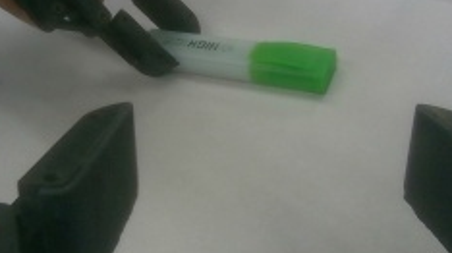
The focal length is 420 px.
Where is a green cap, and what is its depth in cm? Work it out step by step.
Location: (292, 66)
Opposite edges: (249, 58), (333, 72)
Apparent span = sqrt((333 - 249)^2 + (72 - 58)^2) = 85 px
True span: about 4.2 cm
Depth = focal length * true span / apparent span = 420 * 4.2 / 85 = 20.8 cm
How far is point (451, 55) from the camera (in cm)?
20.3
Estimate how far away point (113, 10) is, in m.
0.313
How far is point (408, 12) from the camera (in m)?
0.231
